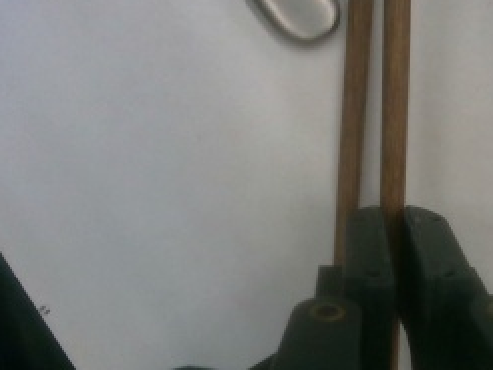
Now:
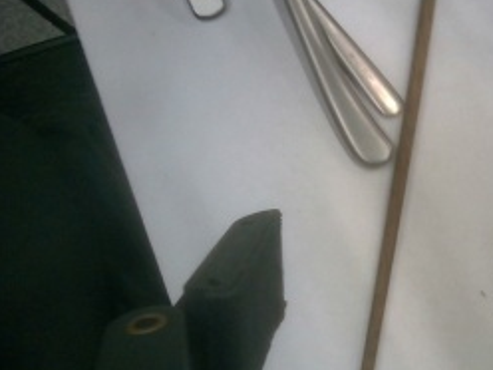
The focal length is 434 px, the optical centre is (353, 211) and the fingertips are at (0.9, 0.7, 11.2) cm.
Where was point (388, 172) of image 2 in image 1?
[338, 46]
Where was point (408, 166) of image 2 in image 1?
[370, 31]
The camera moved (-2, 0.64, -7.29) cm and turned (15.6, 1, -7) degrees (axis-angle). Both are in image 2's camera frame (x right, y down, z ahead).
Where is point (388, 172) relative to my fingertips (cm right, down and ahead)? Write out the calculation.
Match in image 1: (338, 46)
Lens distortion: small
With the camera's turn undone = (338, 46) rotated by (-15.6, -1, 7) degrees = (344, 170)
Disparity in x = 344 - 388 = -44 px
Pixels from centre = 344 - 353 = -9 px
Depth = (focal length * move right - pixels from centre * move ahead) / disparity = (434 * (-2) - (-9) * (-7.29)) / (-44) = (-868 - 65.61) / (-44) = -933.61 / (-44) = 21.2 cm
Right of the camera = (x - centre x) * depth / focal length = (388 - 353) * 21.2 / 434 = 1.7 cm
Down from the camera = (y - centre y) * depth / focal length = (172 - 211) * 21.2 / 434 = -1.9 cm
Offset = (right, down, depth) - fingertips = (1.7, -1.9, 21.2) - (0.9, 0.7, 11.2) = (0.8, -2.6, 10.0) cm
If I closed now, would that point be between the fingertips? no
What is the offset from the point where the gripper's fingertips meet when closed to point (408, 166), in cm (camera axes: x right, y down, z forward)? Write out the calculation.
Match in image 1: (370, 31)
Lens distortion: small
With the camera's turn undone = (370, 31) rotated by (-15.6, -1, 7) degrees = (375, 161)
Disparity in x = 375 - 408 = -33 px
Pixels from centre = 375 - 353 = 22 px
Depth = (focal length * move right - pixels from centre * move ahead) / disparity = (434 * (-2) - 22 * (-7.29)) / (-33) = (-868 - (-160.38)) / (-33) = -707.62 / (-33) = 21.4 cm
Right of the camera = (x - centre x) * depth / focal length = (408 - 353) * 21.4 / 434 = 2.7 cm
Down from the camera = (y - centre y) * depth / focal length = (166 - 211) * 21.4 / 434 = -2.2 cm
Offset = (right, down, depth) - fingertips = (2.7, -2.2, 21.4) - (0.9, 0.7, 11.2) = (1.8, -2.9, 10.2) cm
If I closed now, would that point be between the fingertips? no
